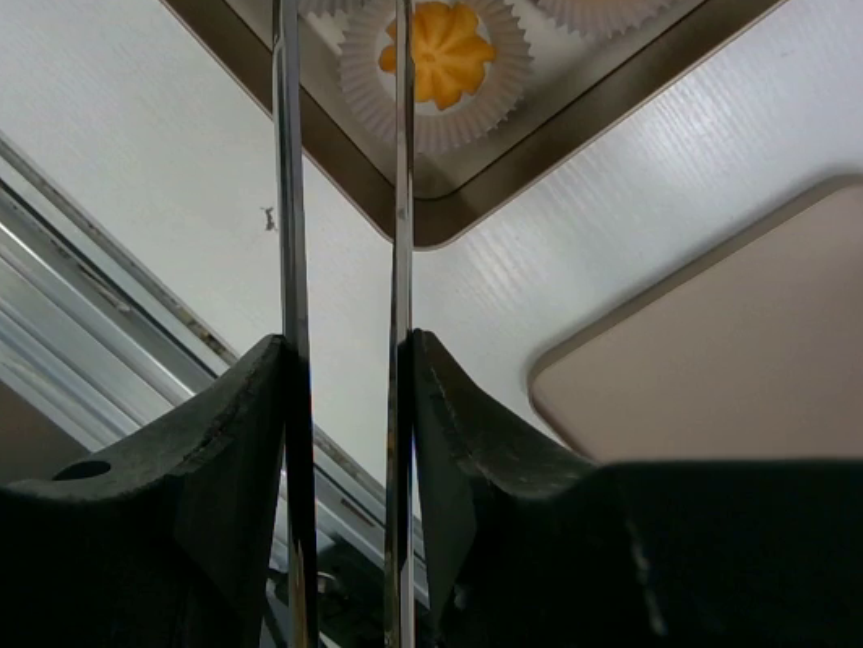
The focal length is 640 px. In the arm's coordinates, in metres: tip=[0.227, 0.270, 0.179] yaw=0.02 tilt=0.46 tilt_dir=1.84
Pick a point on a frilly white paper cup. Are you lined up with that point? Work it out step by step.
Frilly white paper cup: at (440, 132)
Going straight down, the gripper lands at: (403, 166)
Error right in the image ≈ 0.016 m
Error up in the image ≈ 0.019 m
Image right, in the arm's axes = (cos(yaw), sin(yaw)) = (cos(0.02), sin(0.02)) = (1.000, 0.020)
Image up, in the arm's axes = (-sin(yaw), cos(yaw)) = (-0.020, 1.000)
Move = error right × image right + error up × image up = 0.016 × (1.000, 0.020) + 0.019 × (-0.020, 1.000) = (0.016, 0.019) m
Target = tip + move = (0.227, 0.270) + (0.016, 0.019) = (0.243, 0.289) m
Distance to move = √(0.016² + 0.019²) = 0.025 m
Lined up (within 0.02 m)? 0.025 ≥ 0.02, so no
